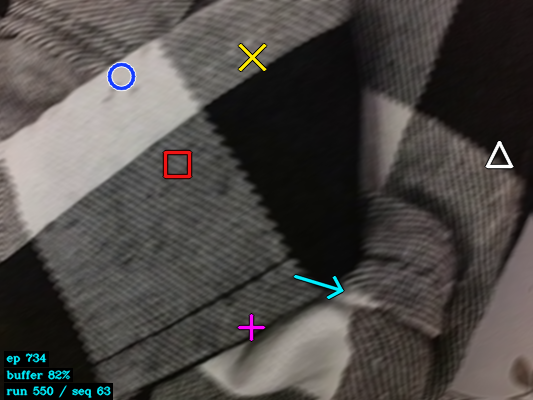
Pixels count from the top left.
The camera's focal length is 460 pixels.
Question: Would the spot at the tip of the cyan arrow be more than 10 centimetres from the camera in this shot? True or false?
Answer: false

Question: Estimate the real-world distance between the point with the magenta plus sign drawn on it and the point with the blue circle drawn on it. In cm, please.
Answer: 4.3 centimetres

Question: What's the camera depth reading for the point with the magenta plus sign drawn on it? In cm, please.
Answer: 6.6 centimetres

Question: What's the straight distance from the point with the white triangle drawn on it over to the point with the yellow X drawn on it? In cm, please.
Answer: 4.0 centimetres

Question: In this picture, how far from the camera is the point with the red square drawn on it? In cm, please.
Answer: 6.6 centimetres

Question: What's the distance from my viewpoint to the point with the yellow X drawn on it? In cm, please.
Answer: 6.3 centimetres

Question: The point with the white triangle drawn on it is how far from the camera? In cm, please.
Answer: 6.6 centimetres

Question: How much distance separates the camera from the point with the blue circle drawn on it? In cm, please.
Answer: 6.8 centimetres

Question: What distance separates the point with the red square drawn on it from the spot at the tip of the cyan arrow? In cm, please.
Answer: 3.0 centimetres

